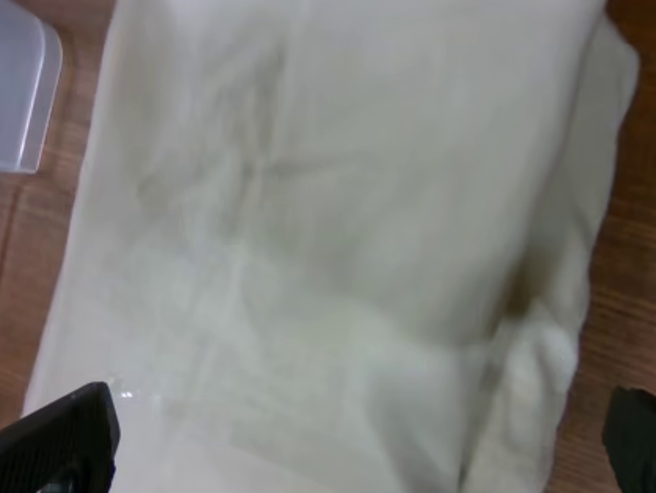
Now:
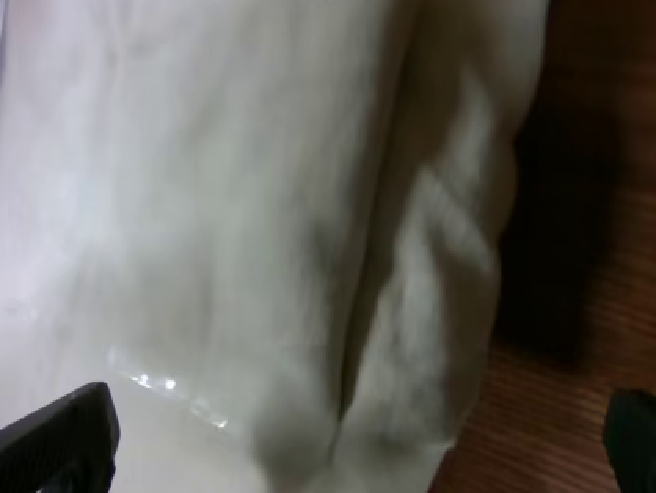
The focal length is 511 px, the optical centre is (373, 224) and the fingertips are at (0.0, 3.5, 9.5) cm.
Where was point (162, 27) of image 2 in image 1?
[309, 158]
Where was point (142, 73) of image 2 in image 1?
[283, 191]
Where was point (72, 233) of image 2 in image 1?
[188, 319]
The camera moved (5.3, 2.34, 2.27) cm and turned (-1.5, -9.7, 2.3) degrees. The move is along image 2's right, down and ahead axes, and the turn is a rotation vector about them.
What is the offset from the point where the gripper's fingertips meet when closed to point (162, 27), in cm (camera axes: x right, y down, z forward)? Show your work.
Match in image 1: (309, 158)
Lens distortion: small
Without the rotation = (309, 158) rotated by (1.5, 9.7, -2.3) degrees = (393, 146)
Shift in x = 393 − 162 = 231 px
Pixels from centre = 393 − 373 = 20 px
Depth = (focal length × move right − pixels from centre × move ahead) ÷ shift = (511 × 5.3 − 20 × 2.27) ÷ 231 = (2708.3 − 45.4) ÷ 231 = 2662.9 ÷ 231 = 11.5 cm
Right of the camera = (x − centre x) × depth ÷ focal length = (162 − 373) × 11.5 ÷ 511 = -4.7 cm
Down from the camera = (y − centre y) × depth ÷ focal length = (27 − 224) × 11.5 ÷ 511 = -4.4 cm
Offset = (right, down, depth) − fingertips = (-4.7, -4.4, 11.5) − (0.0, 3.5, 9.5) = (-4.7, -7.9, 2.0) cm
Would closing now pinch that exact spot? no
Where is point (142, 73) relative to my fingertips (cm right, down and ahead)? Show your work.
Match in image 1: (283, 191)
Lens distortion: small
Without the rotation = (283, 191) rotated by (1.5, 9.7, -2.3) degrees = (369, 180)
Shift in x = 369 − 142 = 227 px
Pixels from centre = 369 − 373 = -4 px
Depth = (focal length × move right − pixels from centre × move ahead) ÷ shift = (511 × 5.3 − (-4) × 2.27) ÷ 227 = (2708.3 − (-9.08)) ÷ 227 = 2717.38 ÷ 227 = 12.0 cm
Right of the camera = (x − centre x) × depth ÷ focal length = (142 − 373) × 12.0 ÷ 511 = -5.4 cm
Down from the camera = (y − centre y) × depth ÷ focal length = (73 − 224) × 12.0 ÷ 511 = -3.5 cm
Offset = (right, down, depth) − fingertips = (-5.4, -3.5, 12.0) − (0.0, 3.5, 9.5) = (-5.4, -7.0, 2.5) cm
Would closing now pinch that exact spot? no
